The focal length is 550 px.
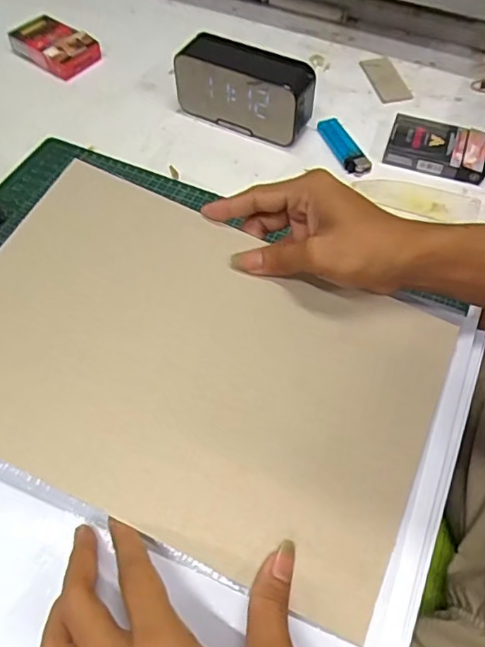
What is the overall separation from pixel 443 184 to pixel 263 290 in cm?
26.9

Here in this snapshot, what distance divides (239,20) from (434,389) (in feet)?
1.910

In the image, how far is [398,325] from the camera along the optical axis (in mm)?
372

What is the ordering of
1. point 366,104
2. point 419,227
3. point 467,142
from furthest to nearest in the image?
point 366,104
point 467,142
point 419,227

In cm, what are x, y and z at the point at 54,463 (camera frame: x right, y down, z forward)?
(-10.8, 8.1, 31.6)

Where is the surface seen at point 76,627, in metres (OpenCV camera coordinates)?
(-0.078, 0.143, 0.260)

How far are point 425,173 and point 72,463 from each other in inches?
16.75

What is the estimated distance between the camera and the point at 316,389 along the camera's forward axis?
35.3 centimetres

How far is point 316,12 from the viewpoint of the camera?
709 millimetres

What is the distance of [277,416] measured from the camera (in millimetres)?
341

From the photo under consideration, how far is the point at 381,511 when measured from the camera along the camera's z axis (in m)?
0.319

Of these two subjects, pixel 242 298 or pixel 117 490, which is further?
pixel 242 298

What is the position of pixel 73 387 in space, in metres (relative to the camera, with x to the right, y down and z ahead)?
(-0.104, 0.039, 0.338)

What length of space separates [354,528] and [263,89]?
404mm

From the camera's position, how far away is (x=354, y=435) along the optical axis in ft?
1.124

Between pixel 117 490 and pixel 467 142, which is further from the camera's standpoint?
pixel 467 142

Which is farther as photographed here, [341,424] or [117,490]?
[341,424]

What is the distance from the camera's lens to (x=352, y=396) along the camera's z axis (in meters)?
0.354

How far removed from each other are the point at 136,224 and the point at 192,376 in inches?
4.90

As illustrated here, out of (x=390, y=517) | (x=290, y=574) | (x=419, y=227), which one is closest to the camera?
(x=290, y=574)

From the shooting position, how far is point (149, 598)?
0.257 metres

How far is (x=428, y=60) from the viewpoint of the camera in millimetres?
663

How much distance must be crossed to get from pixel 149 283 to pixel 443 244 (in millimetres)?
194
